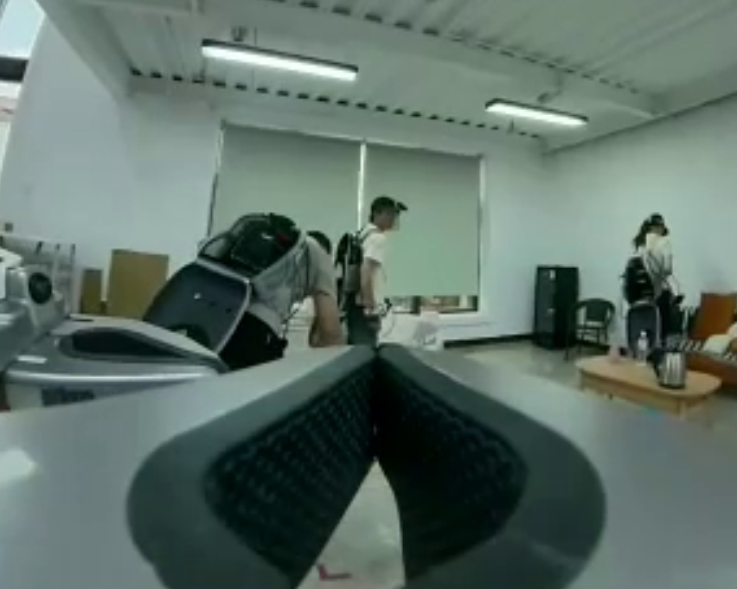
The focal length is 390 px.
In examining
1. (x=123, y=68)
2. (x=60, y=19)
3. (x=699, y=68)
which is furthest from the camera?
(x=123, y=68)

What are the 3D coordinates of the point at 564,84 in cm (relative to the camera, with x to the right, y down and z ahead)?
(181.2, -179.3, 292.7)

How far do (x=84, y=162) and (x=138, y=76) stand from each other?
115.2 cm

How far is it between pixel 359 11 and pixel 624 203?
3799mm

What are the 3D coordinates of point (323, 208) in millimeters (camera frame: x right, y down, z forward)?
(-558, -1014, 4665)

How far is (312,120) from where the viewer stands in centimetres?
429.9

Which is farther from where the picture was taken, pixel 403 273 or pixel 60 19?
pixel 403 273

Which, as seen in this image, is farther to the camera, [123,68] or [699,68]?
[123,68]

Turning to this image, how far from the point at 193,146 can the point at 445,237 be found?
3.336m

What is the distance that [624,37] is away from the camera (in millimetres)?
2244

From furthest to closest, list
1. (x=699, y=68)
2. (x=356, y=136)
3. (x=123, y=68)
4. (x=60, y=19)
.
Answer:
(x=356, y=136), (x=123, y=68), (x=699, y=68), (x=60, y=19)

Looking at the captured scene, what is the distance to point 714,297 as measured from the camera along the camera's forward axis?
3.143m

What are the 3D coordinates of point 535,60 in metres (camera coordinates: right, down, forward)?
(1.492, -1.940, 2.789)

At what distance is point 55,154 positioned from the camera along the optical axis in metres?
3.525

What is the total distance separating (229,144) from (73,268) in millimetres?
2199

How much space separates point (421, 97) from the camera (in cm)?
391.8

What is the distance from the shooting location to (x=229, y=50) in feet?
7.542

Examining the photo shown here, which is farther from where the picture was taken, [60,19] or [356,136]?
[356,136]

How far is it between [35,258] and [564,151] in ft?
21.256

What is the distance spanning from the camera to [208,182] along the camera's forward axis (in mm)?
4144

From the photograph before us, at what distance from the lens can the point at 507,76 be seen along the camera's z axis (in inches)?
108.34

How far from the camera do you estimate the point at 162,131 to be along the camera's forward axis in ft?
12.677

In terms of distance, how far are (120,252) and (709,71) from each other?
6.366 metres
